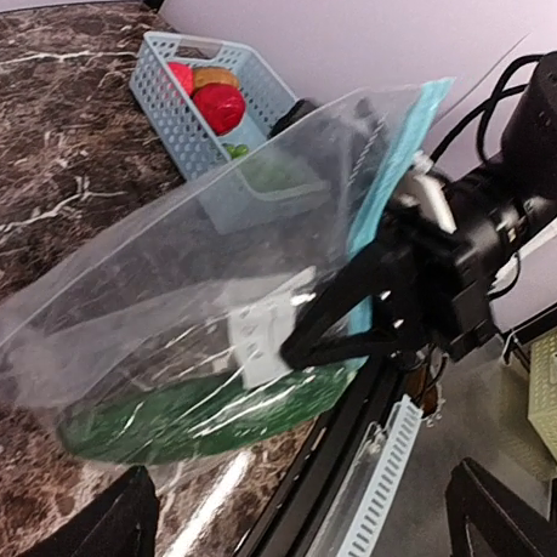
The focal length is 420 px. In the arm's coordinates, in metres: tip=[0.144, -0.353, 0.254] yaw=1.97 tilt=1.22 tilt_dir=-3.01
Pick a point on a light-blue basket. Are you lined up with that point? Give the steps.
Light-blue basket: at (185, 143)
Going straight down, the gripper lands at: (107, 521)
Error right in the image ≈ -0.023 m (measured parallel to the ground, though from here the point appears right of the landing spot)
Error up in the image ≈ 0.384 m
Image right, in the arm's axes = (cos(yaw), sin(yaw)) = (cos(1.97), sin(1.97)) = (-0.389, 0.921)
Image up, in the arm's axes = (-sin(yaw), cos(yaw)) = (-0.921, -0.389)
Move = error right × image right + error up × image up = -0.023 × (-0.389, 0.921) + 0.384 × (-0.921, -0.389) = (-0.345, -0.171) m
Goal = tip + move = (0.144, -0.353) + (-0.345, -0.171) = (-0.201, -0.524) m
Distance to move = √((-0.345)² + (-0.171)²) = 0.385 m
Lined up (within 0.02 m)? 0.385 ≥ 0.02, so no
